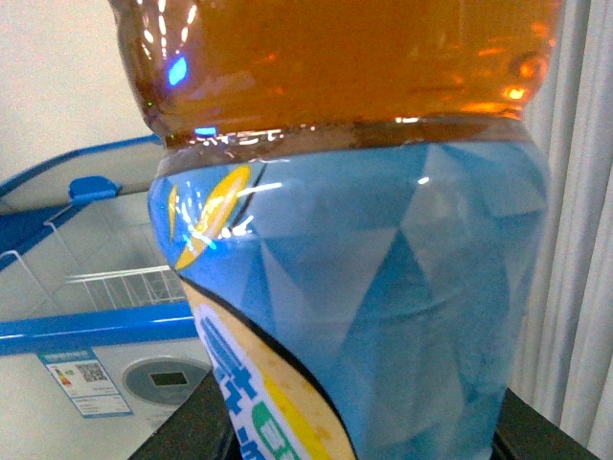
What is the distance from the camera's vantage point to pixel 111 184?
1.934 ft

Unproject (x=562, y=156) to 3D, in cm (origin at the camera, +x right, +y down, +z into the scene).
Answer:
(27.3, -8.3, 40.3)

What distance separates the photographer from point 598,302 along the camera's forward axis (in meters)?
0.38

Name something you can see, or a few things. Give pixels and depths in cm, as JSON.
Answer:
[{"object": "fridge", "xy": [87, 327], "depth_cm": 37.9}, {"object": "drink", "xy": [354, 231], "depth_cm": 5.7}]

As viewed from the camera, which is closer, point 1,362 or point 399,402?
point 399,402

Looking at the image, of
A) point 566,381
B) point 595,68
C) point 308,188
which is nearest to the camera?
point 308,188

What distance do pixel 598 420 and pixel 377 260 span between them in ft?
1.71

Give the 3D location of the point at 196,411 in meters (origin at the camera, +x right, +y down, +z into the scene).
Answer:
(-0.018, 0.030, 0.063)

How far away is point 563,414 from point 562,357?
3.18 inches

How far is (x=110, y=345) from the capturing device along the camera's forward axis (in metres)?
0.38

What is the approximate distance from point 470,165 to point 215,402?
0.06m

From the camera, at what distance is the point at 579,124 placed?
368mm

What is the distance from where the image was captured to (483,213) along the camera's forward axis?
6.0cm

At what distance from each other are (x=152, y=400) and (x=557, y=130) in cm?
52.6

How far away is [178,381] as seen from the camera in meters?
0.40

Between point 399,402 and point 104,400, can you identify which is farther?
point 104,400

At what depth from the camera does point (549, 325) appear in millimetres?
475

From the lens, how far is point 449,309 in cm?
6.0
